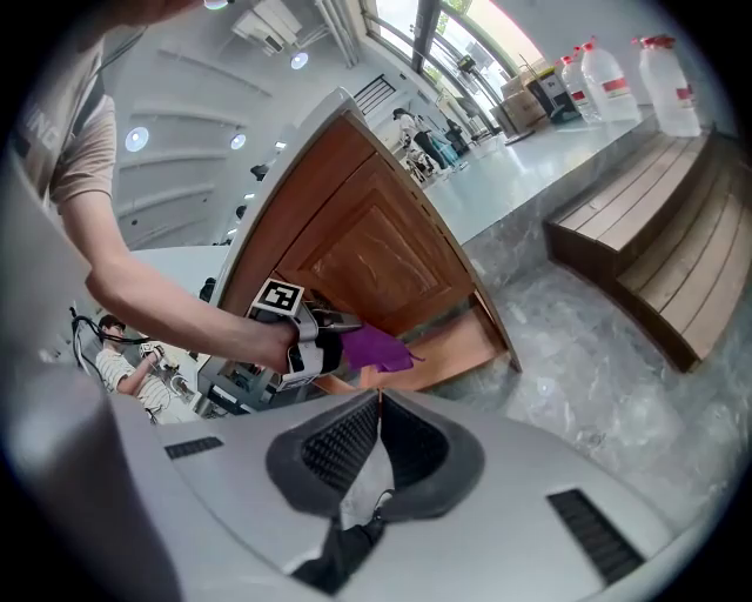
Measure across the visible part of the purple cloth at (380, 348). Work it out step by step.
Physical size ≈ 13.2 cm
Endpoints: (343, 345), (409, 351)
Size in pixels = √((409 - 343)² + (351 - 345)²) = 66 px
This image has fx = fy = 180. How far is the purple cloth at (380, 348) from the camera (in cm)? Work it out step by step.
Distance = focal length · physical size / size in pixels = 180 · 13.2 / 66 = 36.0 cm
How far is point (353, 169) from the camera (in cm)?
21.7
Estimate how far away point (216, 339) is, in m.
0.175
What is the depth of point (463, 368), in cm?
48.7
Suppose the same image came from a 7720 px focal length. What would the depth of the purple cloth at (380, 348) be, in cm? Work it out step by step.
Distance = focal length · physical size / size in pixels = 7720 · 13.2 / 66 = 1544.0 cm
